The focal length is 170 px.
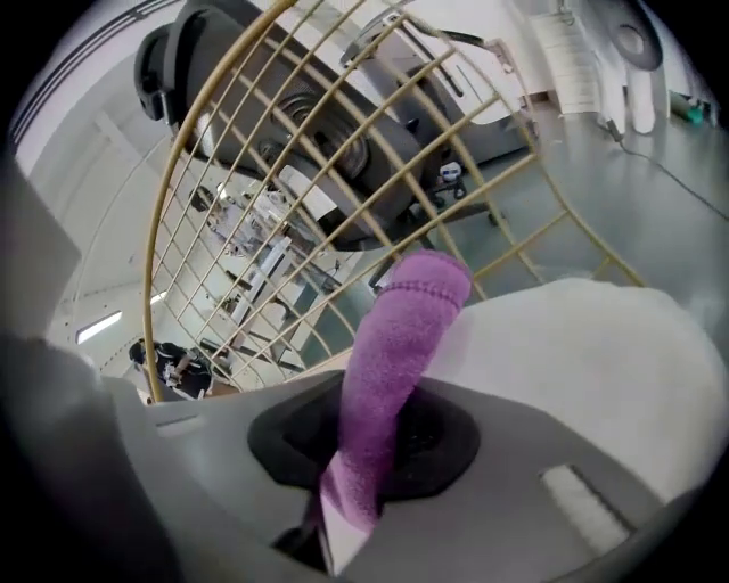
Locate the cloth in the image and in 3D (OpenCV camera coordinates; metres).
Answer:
[404,330], at (0.015, 0.017, 0.069)

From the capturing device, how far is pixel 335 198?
364 mm

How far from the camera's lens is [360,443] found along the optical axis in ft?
0.239

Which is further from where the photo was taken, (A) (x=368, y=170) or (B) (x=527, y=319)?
(A) (x=368, y=170)

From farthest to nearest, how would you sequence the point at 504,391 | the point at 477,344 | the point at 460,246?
the point at 460,246
the point at 477,344
the point at 504,391

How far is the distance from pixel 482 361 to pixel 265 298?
3.310 ft

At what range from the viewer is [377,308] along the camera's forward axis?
3.11 inches

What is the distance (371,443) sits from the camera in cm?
7.2

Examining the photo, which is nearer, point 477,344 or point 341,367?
point 477,344

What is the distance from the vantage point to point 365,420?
0.237 ft

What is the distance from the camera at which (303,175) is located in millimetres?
335

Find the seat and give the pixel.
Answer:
(570, 353)

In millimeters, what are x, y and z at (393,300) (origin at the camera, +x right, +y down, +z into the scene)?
(11, 5, 76)

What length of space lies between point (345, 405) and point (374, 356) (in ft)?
0.109

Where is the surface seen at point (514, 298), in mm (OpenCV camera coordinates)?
(88, 6, 86)

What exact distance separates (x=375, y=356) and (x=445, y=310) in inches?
1.46

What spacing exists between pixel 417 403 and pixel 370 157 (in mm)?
433

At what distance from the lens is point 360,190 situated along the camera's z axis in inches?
15.37

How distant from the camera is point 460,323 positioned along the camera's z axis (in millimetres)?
107
